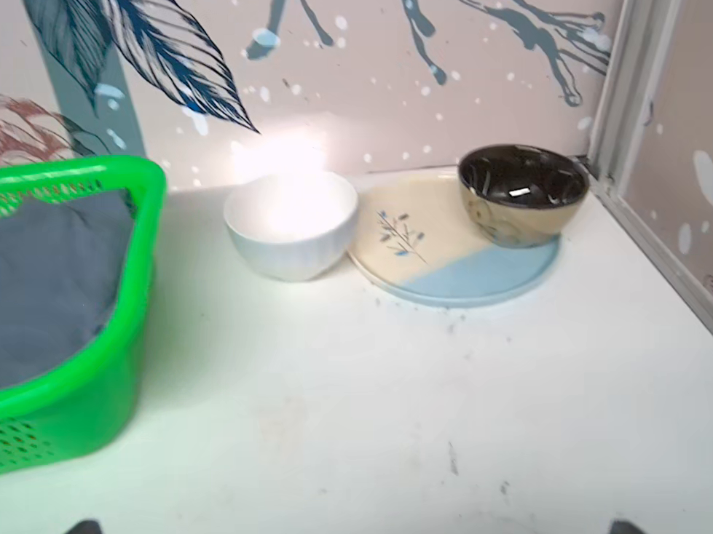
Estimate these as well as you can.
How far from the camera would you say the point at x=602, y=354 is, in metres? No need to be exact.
About 0.37 metres.
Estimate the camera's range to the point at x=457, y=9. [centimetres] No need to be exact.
It's 54 centimetres away.
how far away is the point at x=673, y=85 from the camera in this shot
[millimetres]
About 488 millimetres.
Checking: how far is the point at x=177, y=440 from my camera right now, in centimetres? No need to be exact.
It's about 32 centimetres away.
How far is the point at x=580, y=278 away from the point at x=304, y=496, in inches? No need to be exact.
My estimate is 12 inches.
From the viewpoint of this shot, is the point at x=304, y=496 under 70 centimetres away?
Yes
